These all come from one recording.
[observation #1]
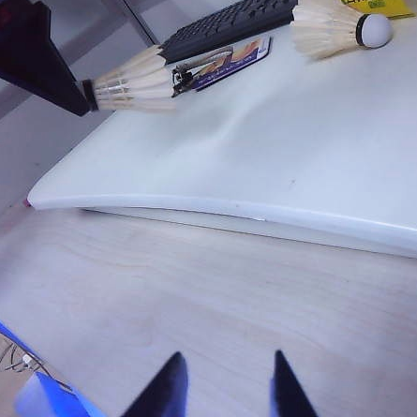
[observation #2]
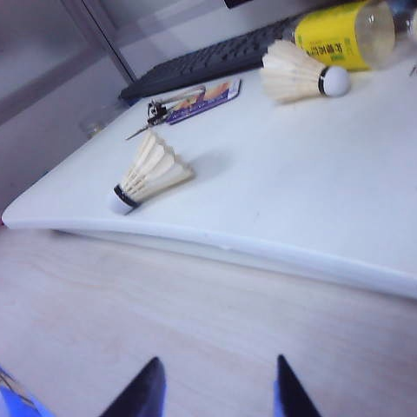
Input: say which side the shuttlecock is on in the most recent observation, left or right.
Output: right
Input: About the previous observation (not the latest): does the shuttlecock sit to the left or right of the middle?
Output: right
